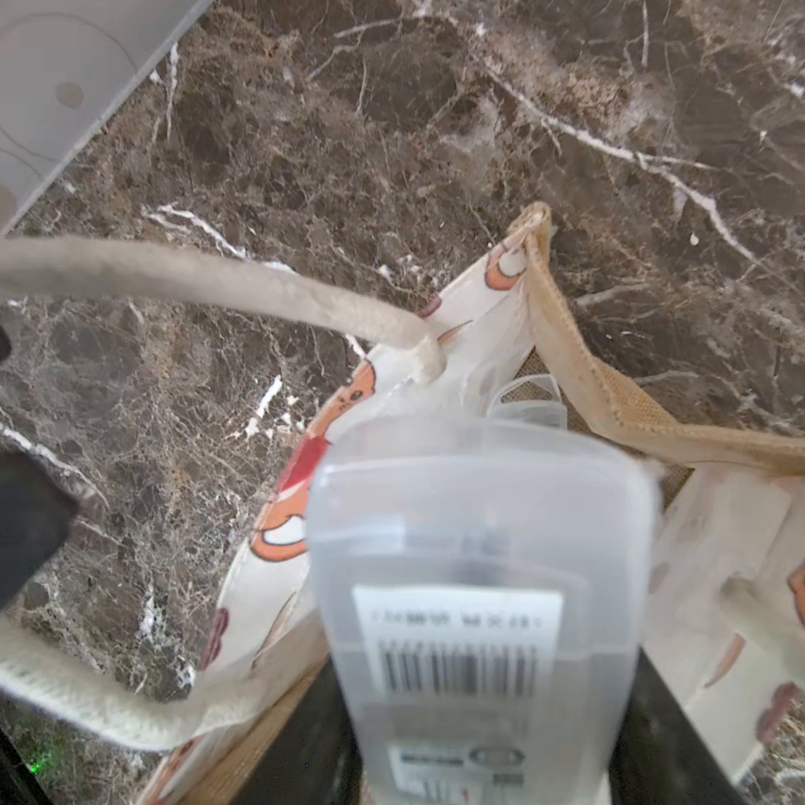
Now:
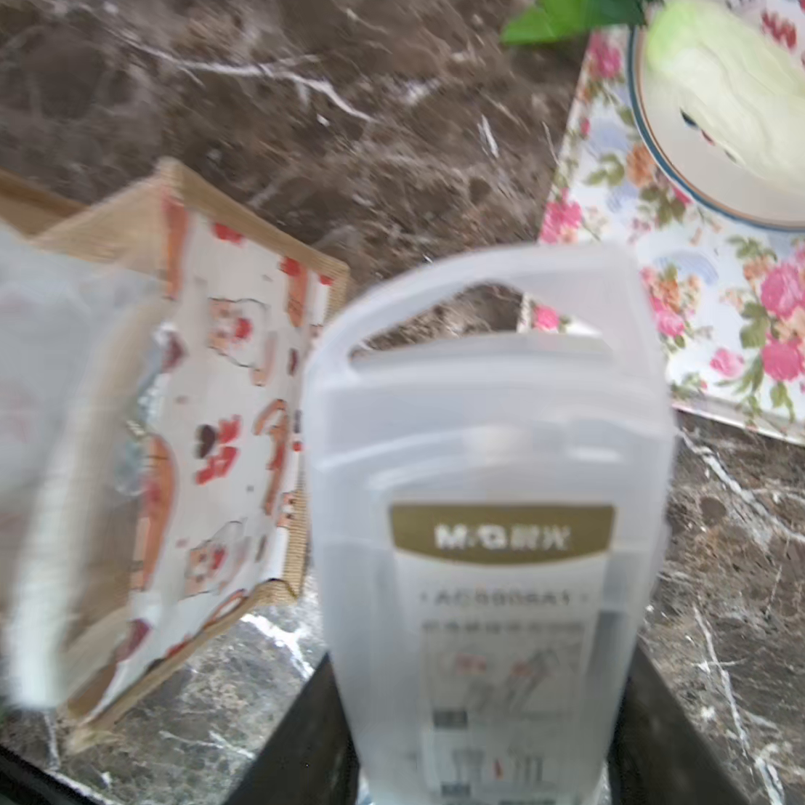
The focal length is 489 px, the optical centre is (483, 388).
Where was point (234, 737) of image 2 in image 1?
out of view
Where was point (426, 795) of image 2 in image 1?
moved
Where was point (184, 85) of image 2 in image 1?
[539, 141]
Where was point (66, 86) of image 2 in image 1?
[402, 94]
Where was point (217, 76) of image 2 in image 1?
[580, 145]
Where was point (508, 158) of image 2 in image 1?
out of view
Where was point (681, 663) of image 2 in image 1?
out of view
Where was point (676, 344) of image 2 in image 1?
out of view
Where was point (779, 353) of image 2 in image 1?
out of view
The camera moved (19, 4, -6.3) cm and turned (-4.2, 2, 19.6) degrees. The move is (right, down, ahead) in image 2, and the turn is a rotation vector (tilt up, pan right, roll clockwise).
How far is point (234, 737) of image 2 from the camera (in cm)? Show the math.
Match in image 1: out of view, so can't triangulate
Depth by eye ≈ 34.0 cm
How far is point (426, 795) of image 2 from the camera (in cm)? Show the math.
Match in image 1: it moved, so can't triangulate
Depth by eye ≈ 7.9 cm
